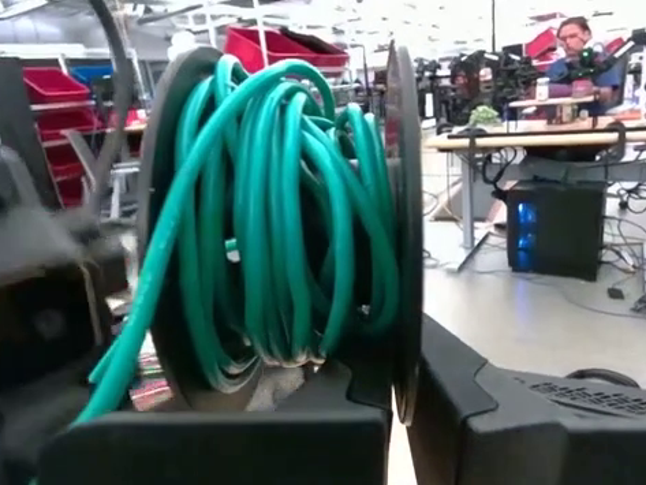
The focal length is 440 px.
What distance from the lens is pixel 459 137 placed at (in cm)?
226.1

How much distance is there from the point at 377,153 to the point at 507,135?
7.479ft

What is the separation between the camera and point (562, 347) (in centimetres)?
173.3

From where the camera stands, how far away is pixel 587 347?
67.18 inches

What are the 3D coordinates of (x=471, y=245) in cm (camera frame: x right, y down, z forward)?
(95.1, 1.8, 276.4)

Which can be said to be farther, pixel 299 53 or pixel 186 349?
pixel 299 53

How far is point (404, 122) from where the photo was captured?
0.253 feet

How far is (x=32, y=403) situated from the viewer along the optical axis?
14.3 cm

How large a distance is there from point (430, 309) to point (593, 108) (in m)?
1.297

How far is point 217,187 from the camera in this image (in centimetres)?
9.2

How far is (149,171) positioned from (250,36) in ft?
10.285

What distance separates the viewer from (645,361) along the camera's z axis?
1575mm

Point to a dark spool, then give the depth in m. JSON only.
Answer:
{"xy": [407, 242], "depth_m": 0.081}

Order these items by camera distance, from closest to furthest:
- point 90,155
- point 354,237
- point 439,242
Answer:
point 354,237 < point 439,242 < point 90,155

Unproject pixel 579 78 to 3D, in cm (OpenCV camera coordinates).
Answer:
(131.8, -84.1, 217.5)

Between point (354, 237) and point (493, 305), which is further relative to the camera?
point (493, 305)

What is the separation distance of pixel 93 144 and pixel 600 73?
355.0 centimetres

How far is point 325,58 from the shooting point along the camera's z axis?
3.330 m
